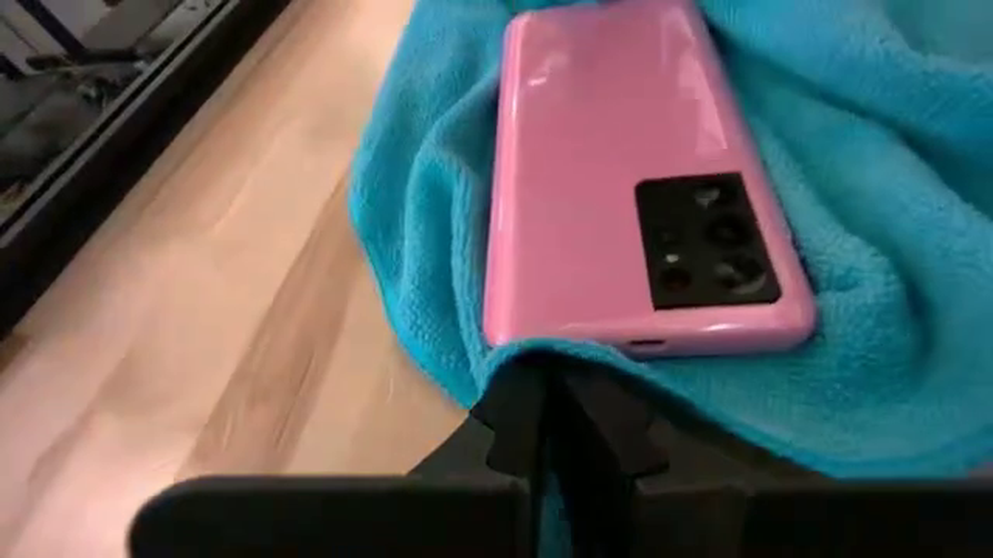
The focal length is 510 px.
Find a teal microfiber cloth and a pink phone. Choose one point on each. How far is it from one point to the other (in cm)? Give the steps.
Teal microfiber cloth: at (860, 75), depth ≈ 13.2 cm
Pink phone: at (643, 261), depth ≈ 11.3 cm
Offset in the image plane ≈ 8.1 cm
Depth offset = 13.2 − 11.3 = 1.9 cm
Straight-line distance = √(offset in the image plane² + depth offset²) = √(8.1² + 1.9²) = 8.3 cm
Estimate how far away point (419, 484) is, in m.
0.04
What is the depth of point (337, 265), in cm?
16.5
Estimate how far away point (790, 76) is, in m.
0.15
